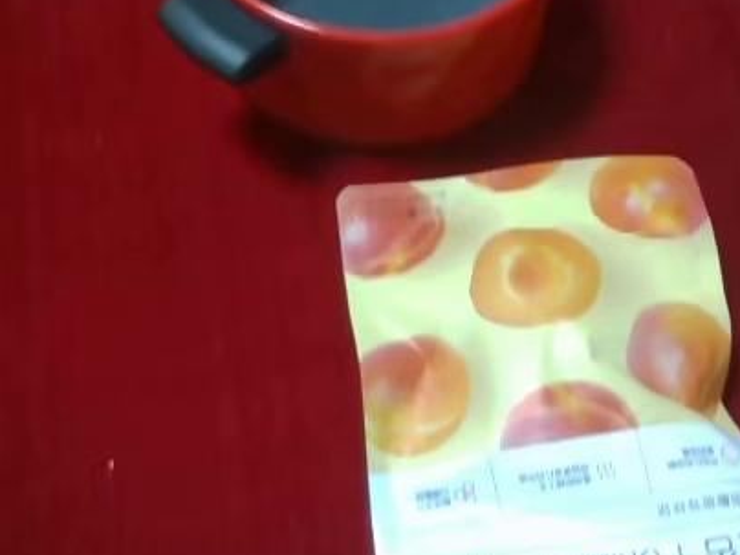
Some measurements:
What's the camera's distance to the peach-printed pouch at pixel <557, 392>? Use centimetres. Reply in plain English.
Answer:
Seen from the camera, the peach-printed pouch at pixel <557, 392> lies at a depth of 38.0 centimetres.
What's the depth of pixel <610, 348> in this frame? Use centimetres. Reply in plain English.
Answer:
The depth of pixel <610, 348> is 38.6 centimetres.
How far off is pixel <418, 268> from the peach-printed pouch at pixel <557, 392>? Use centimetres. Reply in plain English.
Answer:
The distance of the peach-printed pouch at pixel <557, 392> from pixel <418, 268> is about 7.0 centimetres.
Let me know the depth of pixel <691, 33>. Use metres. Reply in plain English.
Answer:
Looking through the camera, pixel <691, 33> is about 0.475 metres away.
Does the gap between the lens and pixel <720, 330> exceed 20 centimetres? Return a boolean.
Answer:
true
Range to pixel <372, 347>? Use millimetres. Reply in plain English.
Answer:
The range from the camera to pixel <372, 347> is 402 millimetres.
